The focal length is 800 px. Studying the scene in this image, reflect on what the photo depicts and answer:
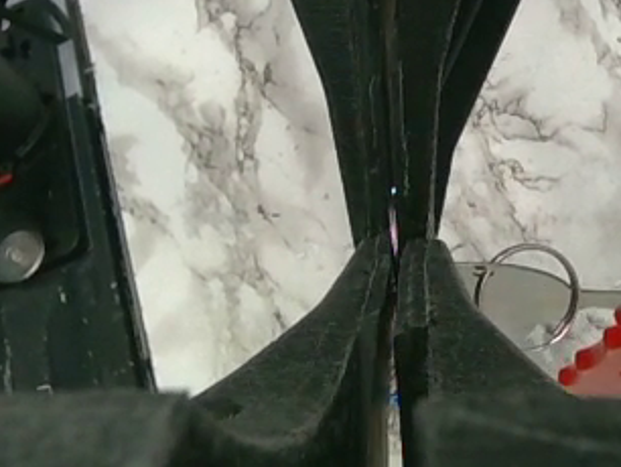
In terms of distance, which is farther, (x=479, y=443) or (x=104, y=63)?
(x=104, y=63)

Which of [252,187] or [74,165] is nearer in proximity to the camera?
[252,187]

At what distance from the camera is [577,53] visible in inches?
15.76

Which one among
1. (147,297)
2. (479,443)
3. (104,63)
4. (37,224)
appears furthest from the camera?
(104,63)

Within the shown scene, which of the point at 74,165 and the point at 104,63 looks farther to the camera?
the point at 104,63

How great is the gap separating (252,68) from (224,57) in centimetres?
2.1

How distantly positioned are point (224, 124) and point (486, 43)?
293mm

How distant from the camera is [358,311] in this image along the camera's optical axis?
105 millimetres

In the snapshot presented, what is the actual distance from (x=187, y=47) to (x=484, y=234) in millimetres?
222

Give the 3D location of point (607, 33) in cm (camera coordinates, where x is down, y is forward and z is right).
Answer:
(-10.6, 39.9, 15.7)

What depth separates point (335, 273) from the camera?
397 millimetres

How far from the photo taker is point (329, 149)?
16.82 inches

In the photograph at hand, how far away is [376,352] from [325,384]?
1.4 cm

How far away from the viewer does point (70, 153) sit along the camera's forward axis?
47.5 centimetres

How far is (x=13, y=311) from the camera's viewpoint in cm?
44.7

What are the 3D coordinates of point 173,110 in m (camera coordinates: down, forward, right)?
(-0.071, 0.473, -0.077)

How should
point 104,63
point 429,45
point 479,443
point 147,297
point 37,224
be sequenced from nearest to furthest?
point 479,443 → point 429,45 → point 147,297 → point 37,224 → point 104,63

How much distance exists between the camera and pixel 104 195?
46.3 cm

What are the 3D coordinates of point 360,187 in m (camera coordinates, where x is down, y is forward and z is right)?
(-0.009, 0.152, 0.010)

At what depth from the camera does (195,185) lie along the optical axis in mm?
446

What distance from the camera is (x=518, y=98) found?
40.1 cm

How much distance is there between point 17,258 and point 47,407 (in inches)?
17.34

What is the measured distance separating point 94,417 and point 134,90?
18.56 inches
